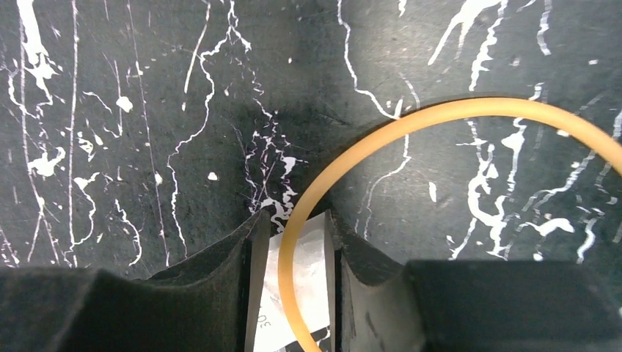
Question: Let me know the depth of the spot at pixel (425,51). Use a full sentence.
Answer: Relative to the camera, the spot at pixel (425,51) sits at a depth of 4.8 in.

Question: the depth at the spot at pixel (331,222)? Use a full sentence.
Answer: The depth of the spot at pixel (331,222) is 5.0 in.

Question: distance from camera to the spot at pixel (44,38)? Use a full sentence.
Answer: The estimated depth of the spot at pixel (44,38) from the camera is 5.1 in.

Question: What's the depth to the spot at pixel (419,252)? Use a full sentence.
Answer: The spot at pixel (419,252) lies at roughly 6.2 in from the camera.

